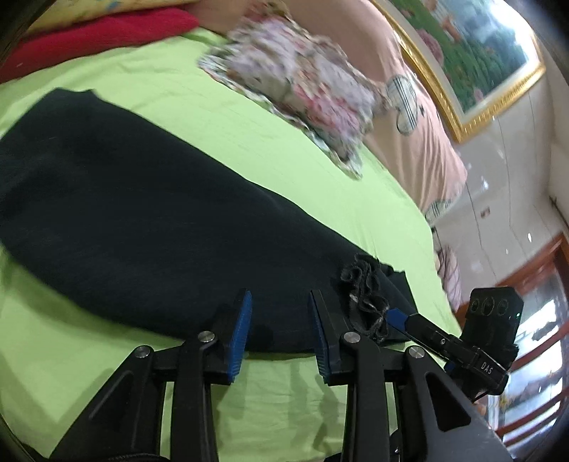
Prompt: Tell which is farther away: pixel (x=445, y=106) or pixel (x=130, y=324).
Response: Pixel (x=445, y=106).

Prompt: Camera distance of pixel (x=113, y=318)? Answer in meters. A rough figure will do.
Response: About 0.09 m.

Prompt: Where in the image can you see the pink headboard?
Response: (x=409, y=89)

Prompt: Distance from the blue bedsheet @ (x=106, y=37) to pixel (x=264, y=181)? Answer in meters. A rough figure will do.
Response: I don't see the blue bedsheet anywhere in the frame.

